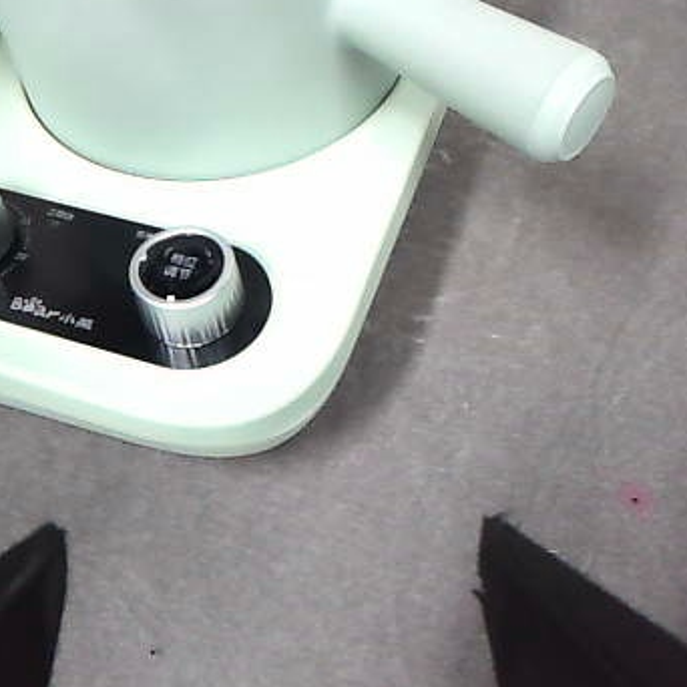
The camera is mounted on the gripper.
[request] Along the approach axis, how far is the steamer at pixel (191, 57) ahead of the jaws (metres)? Answer in a sentence.
[reply] I'd say 0.184 meters.
[request] Please report the left/right offset of the steamer at pixel (191, 57) from the gripper. Use metres. Reply in plain English.
[reply] 0.023 meters left to line up with the steamer at pixel (191, 57).
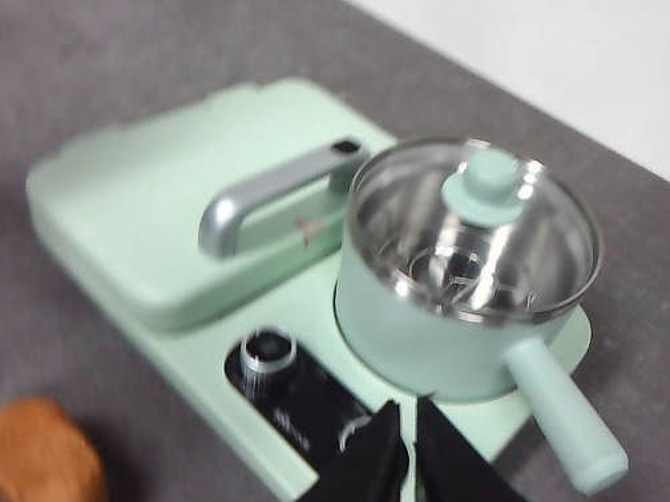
[request] Along the approach axis, how far is the steamer ahead of the jaws (metres)? Answer in a sentence.
[reply] I'd say 0.194 meters.
[request] Please report the left/right offset of the potato from the gripper. Use metres. Tell me briefly.
[reply] 0.190 meters left to line up with the potato.
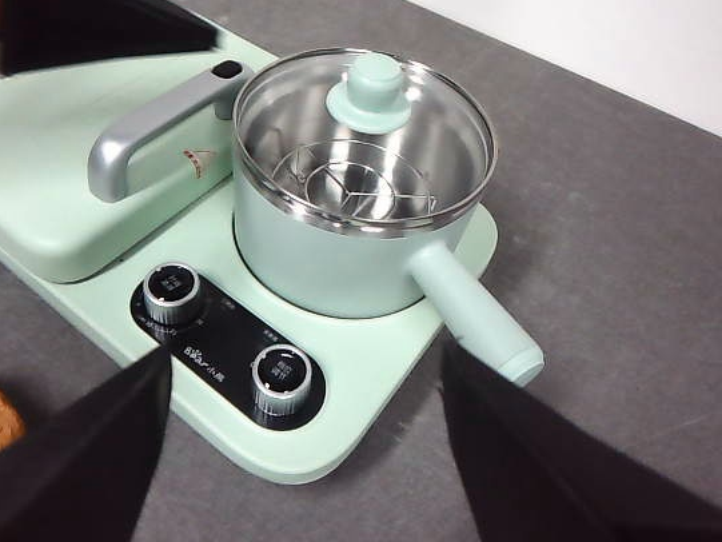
[request] Along the approach axis, how far is the griddle cover at pixel (196, 162) ahead of the jaws (metres)? Answer in a sentence.
[reply] I'd say 0.294 meters.
[request] Please report the left/right offset of the griddle cover at pixel (196, 162) from the gripper. Use metres. Reply in plain English.
[reply] 0.075 meters left to line up with the griddle cover at pixel (196, 162).
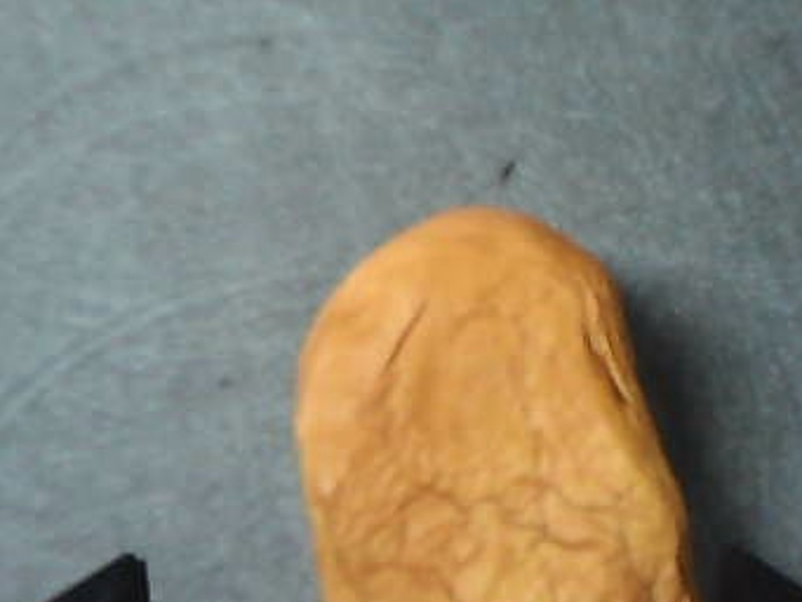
[request] Please report the left/right offset of the potato from the gripper. Use metres. Tell me briefly.
[reply] 0.007 meters right to line up with the potato.
